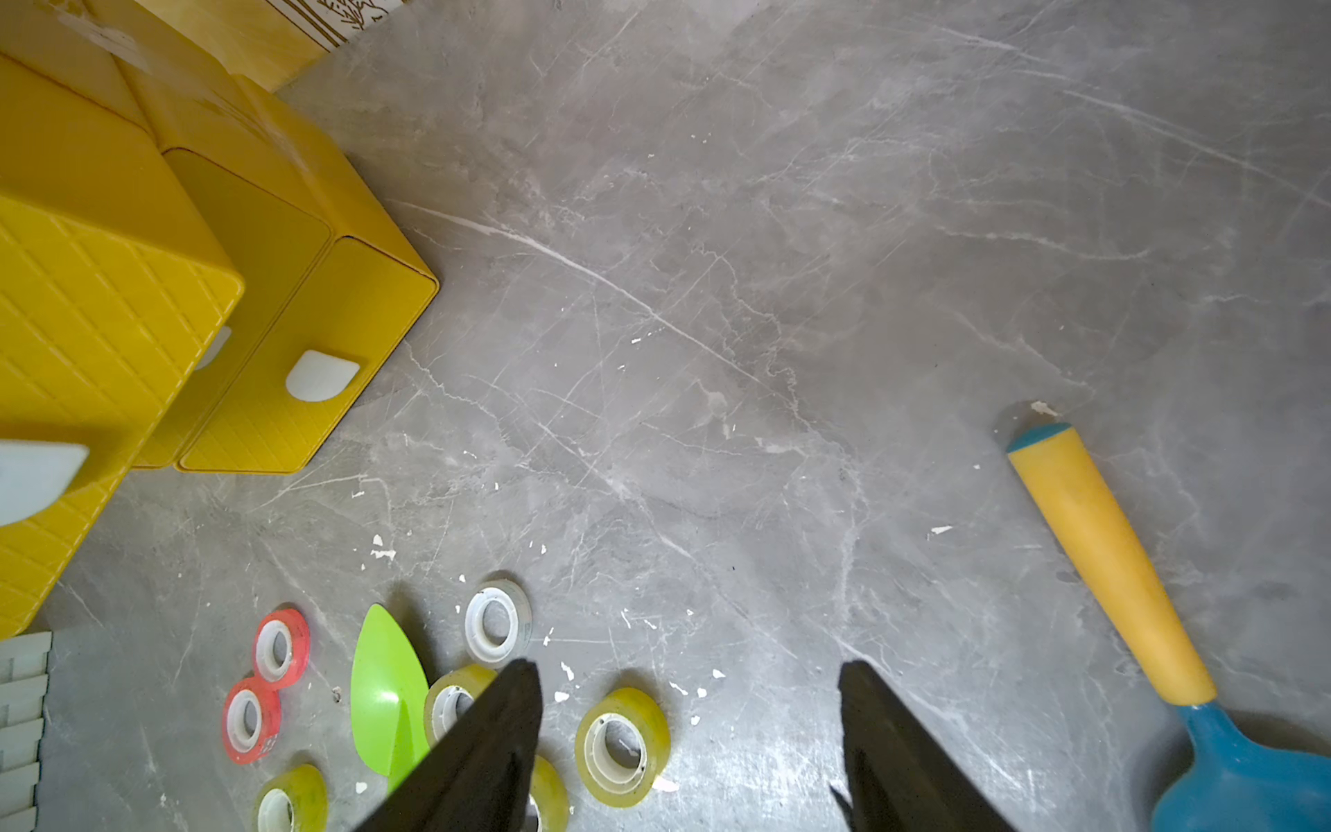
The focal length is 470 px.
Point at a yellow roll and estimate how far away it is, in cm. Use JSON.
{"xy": [617, 784], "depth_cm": 24.0}
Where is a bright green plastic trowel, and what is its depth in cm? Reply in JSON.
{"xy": [390, 686], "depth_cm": 30.9}
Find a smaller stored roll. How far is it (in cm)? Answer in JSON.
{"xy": [464, 683], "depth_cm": 27.6}
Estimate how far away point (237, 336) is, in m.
0.269
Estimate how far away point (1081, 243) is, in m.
0.216
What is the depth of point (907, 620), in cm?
21.9
